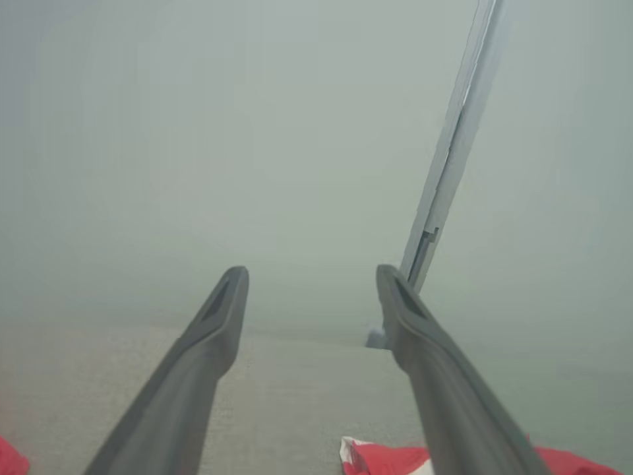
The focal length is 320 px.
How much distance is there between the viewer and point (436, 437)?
6.3 centimetres

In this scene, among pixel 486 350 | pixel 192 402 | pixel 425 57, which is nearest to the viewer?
pixel 192 402

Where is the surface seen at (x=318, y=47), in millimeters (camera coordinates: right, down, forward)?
(5, -334, 578)

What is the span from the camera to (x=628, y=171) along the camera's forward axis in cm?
73.4

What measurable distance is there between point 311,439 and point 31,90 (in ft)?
2.21

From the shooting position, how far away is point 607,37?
0.63 meters

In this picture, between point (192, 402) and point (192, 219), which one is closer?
point (192, 402)

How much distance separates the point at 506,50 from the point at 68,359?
852 mm

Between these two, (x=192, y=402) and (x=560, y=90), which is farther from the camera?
(x=560, y=90)

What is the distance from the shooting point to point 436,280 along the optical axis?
764mm

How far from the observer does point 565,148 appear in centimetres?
70.2

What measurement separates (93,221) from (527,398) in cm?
76.5

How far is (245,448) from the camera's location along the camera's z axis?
262 millimetres

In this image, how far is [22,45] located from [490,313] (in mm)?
1082

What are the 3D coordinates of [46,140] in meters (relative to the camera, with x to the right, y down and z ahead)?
(-0.463, -0.166, 0.548)

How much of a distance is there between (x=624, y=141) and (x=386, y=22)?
613mm

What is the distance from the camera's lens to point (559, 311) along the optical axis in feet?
2.72

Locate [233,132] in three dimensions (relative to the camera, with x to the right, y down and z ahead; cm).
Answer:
(-15.0, -19.0, 59.7)

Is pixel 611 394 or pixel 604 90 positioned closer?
pixel 611 394

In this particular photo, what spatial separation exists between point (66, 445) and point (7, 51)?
0.60m

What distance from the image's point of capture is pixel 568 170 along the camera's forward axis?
2.359ft

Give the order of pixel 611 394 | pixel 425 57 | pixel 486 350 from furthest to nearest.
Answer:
pixel 486 350
pixel 425 57
pixel 611 394

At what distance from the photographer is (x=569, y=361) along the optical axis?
0.89m
